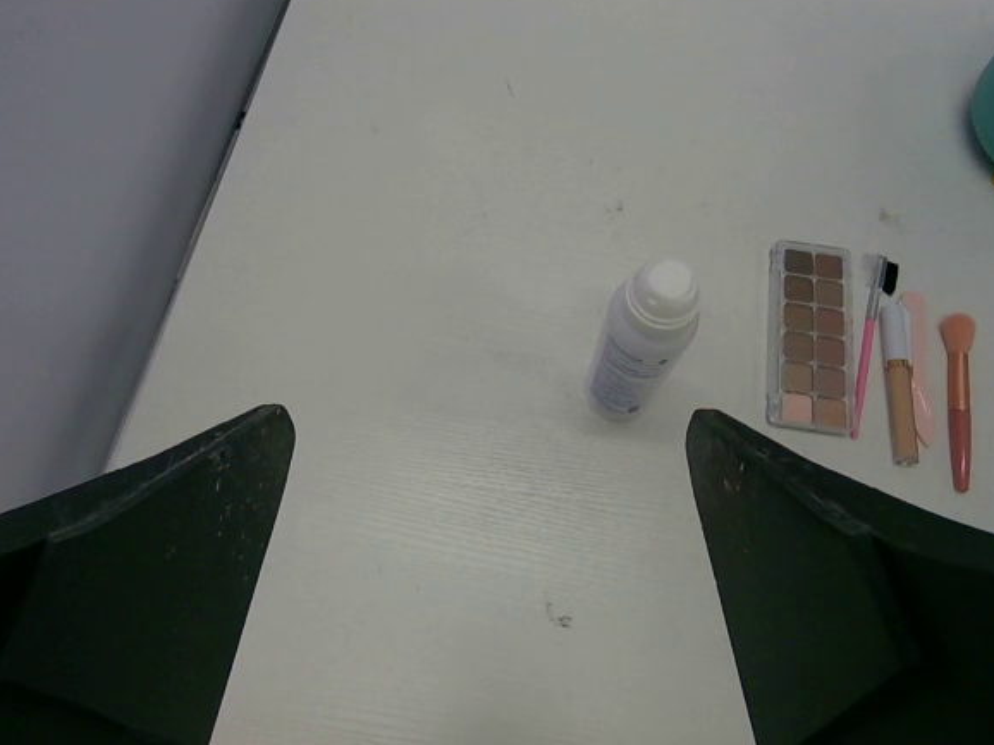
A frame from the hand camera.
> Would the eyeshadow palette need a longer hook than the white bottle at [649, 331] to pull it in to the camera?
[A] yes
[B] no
[A]
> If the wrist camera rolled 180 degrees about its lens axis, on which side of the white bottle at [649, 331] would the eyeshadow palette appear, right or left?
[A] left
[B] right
[A]
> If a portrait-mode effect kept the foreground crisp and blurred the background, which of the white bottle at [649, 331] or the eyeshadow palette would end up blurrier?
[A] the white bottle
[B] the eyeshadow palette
[B]
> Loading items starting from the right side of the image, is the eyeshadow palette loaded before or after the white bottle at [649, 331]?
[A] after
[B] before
[B]
